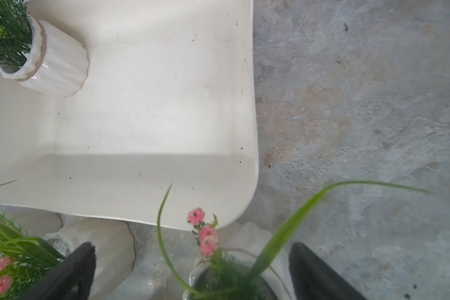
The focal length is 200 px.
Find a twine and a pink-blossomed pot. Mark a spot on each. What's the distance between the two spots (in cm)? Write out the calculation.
Twine: pixel (42, 32), depth ≈ 25.5 cm
Pink-blossomed pot: pixel (53, 71), depth ≈ 27.6 cm
Offset in the image plane ≈ 3.9 cm
Depth offset = 27.6 - 25.5 = 2.1 cm
Distance = √(offset in the image plane² + depth offset²) = √(3.9² + 2.1²) = 4.4 cm
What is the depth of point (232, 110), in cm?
23.7
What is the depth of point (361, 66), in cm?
20.2
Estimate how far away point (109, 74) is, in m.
0.30
